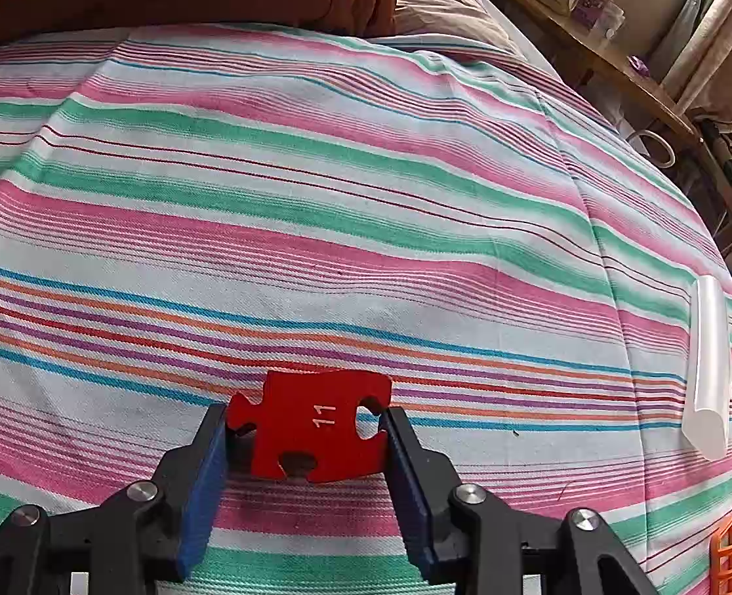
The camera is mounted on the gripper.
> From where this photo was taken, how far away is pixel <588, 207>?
24.9 centimeters.
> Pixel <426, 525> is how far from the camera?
7.2 centimeters.
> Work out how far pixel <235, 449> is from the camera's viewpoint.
11.0 centimeters.
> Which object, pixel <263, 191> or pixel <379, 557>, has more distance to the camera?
Pixel <263, 191>.
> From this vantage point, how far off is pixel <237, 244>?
14.6 centimeters.
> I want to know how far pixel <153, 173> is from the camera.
15.0 centimeters.
